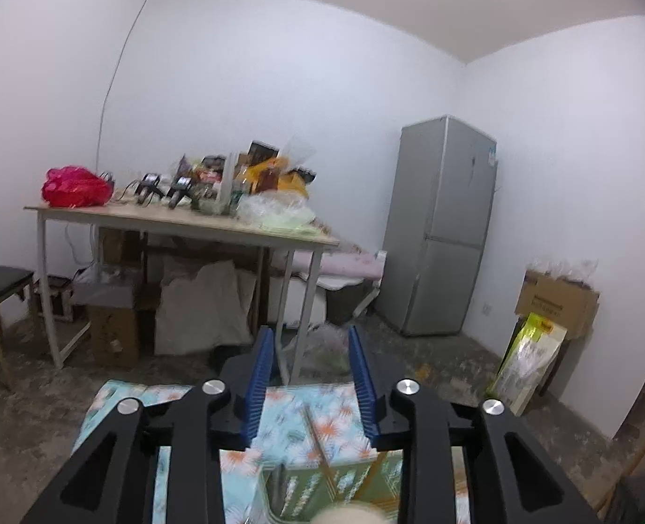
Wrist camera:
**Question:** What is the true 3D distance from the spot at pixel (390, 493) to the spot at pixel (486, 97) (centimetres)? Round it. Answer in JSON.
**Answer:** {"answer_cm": 302}

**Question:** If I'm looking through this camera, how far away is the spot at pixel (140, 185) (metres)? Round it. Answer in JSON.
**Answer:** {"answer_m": 1.18}

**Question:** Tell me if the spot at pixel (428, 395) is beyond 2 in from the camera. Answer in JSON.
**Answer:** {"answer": true}

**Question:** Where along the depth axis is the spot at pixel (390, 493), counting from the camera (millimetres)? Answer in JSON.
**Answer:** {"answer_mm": 203}

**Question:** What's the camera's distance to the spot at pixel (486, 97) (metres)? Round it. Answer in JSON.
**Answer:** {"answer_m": 2.11}

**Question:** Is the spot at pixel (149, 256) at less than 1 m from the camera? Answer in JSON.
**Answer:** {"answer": false}

